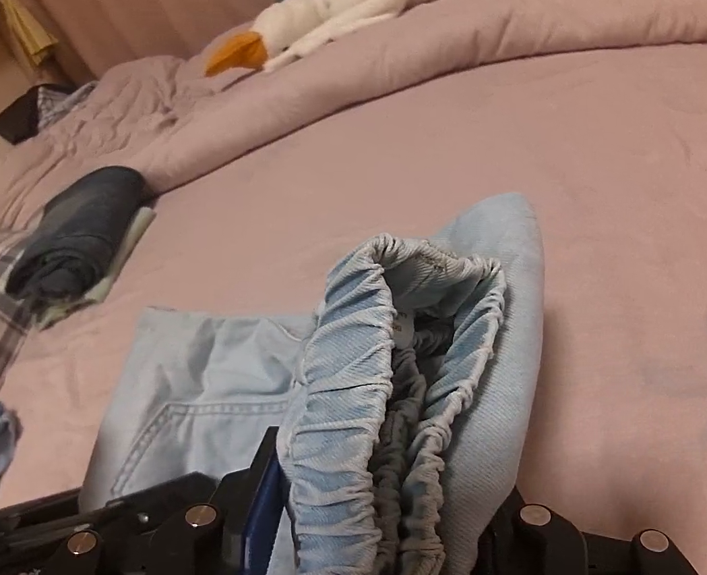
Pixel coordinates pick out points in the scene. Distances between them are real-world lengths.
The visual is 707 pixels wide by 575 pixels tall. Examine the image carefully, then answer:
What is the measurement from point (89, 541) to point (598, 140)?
0.324 metres

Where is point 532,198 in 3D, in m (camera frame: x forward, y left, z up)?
(0.230, -0.106, 0.055)

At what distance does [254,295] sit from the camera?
0.965 ft

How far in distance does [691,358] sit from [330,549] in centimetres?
15.4

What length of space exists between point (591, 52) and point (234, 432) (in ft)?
1.515

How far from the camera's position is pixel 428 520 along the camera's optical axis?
0.079m

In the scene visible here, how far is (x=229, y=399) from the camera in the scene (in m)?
0.185

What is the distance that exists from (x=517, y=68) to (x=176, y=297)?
40.1 centimetres

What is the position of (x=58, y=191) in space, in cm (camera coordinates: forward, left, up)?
(65.8, 57.7, 20.4)

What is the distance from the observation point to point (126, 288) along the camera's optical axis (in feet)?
1.369

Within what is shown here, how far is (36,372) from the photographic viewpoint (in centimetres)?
40.6

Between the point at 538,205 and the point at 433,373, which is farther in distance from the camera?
the point at 538,205

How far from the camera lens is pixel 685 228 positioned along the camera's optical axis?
0.166m

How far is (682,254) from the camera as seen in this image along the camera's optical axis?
0.158 meters

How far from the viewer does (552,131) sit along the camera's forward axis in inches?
10.54

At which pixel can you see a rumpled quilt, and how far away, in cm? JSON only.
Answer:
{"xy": [503, 23], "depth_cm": 35.7}

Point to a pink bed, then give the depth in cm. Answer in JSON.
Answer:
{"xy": [671, 192], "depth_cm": 18.4}

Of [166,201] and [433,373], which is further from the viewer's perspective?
[166,201]

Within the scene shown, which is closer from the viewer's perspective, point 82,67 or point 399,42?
point 399,42
